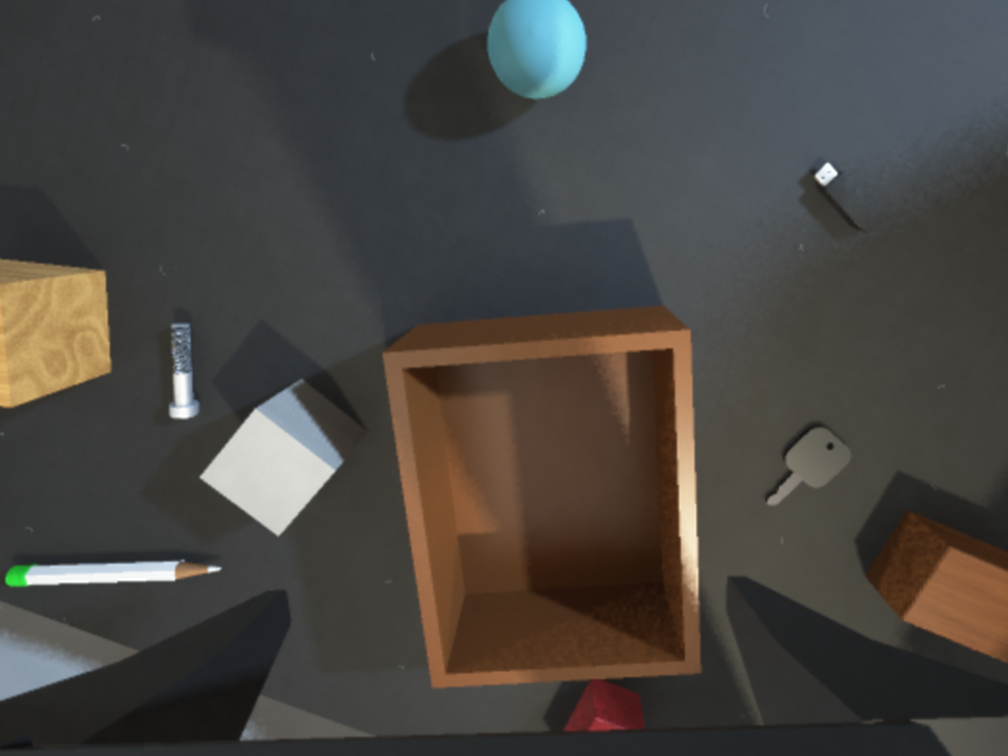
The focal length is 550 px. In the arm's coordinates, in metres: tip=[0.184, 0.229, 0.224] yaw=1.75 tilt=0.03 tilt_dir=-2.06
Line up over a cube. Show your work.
Cube: at (283, 454)
Spot straight below the gripper: (538, 362)
Offset right in the picture ≈ -0.110 m
Offset up in the picture ≈ -0.027 m
Picture right, in the arm's axes = (cos(yaw), sin(yaw)) = (cos(1.75), sin(1.75)) = (-0.178, 0.984)
Picture up, in the arm's axes = (-sin(yaw), cos(yaw)) = (-0.984, -0.178)
Move = offset right × picture right + offset up × picture up = -0.110 × (-0.178, 0.984) + (-0.027) × (-0.984, -0.178) = (0.046, -0.103) m
Goal = tip + move = (0.184, 0.229) + (0.046, -0.103) = (0.230, 0.126) m
Distance to move = √(0.046² + (-0.103)²) = 0.113 m
Lined up before the move (within 0.02 m)? 0.113 ≥ 0.02, so no
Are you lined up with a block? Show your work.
Block: at (966, 589)
Spot straight below the gripper: (538, 362)
Offset right in the picture ≈ 0.198 m
Offset up in the picture ≈ -0.106 m
Picture right, in the arm's axes = (cos(yaw), sin(yaw)) = (cos(1.75), sin(1.75)) = (-0.178, 0.984)
Picture up, in the arm's axes = (-sin(yaw), cos(yaw)) = (-0.984, -0.178)
Move = offset right × picture right + offset up × picture up = 0.198 × (-0.178, 0.984) + (-0.106) × (-0.984, -0.178) = (0.069, 0.214) m
Goal = tip + move = (0.184, 0.229) + (0.069, 0.214) = (0.253, 0.443) m
Distance to move = √(0.069² + 0.214²) = 0.225 m
Lined up (within 0.02 m)? 0.225 ≥ 0.02, so no
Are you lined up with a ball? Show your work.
Ball: at (537, 43)
Spot straight below the gripper: (538, 362)
Offset right in the picture ≈ 0.006 m
Offset up in the picture ≈ 0.134 m
Picture right, in the arm's axes = (cos(yaw), sin(yaw)) = (cos(1.75), sin(1.75)) = (-0.178, 0.984)
Picture up, in the arm's axes = (-sin(yaw), cos(yaw)) = (-0.984, -0.178)
Move = offset right × picture right + offset up × picture up = 0.006 × (-0.178, 0.984) + 0.134 × (-0.984, -0.178) = (-0.133, -0.018) m
Goal = tip + move = (0.184, 0.229) + (-0.133, -0.018) = (0.051, 0.211) m
Distance to move = √((-0.133)² + (-0.018)²) = 0.134 m
Lined up (within 0.02 m)? 0.134 ≥ 0.02, so no
